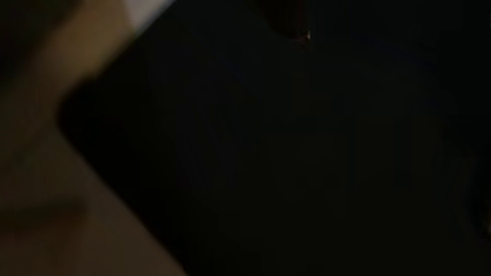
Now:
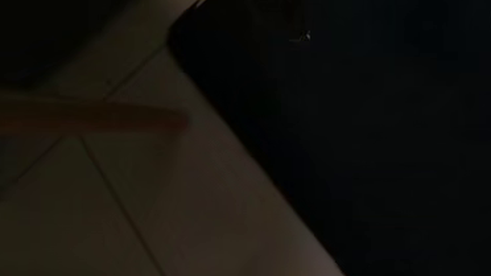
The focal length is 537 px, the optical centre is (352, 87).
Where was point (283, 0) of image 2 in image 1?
on the gripper
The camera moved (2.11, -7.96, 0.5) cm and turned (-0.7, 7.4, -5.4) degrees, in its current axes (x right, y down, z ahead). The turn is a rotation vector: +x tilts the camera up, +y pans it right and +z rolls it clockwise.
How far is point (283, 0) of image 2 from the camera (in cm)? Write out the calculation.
In image 1: it moves with the camera, so can't triangulate
Depth ≈ 9.2 cm
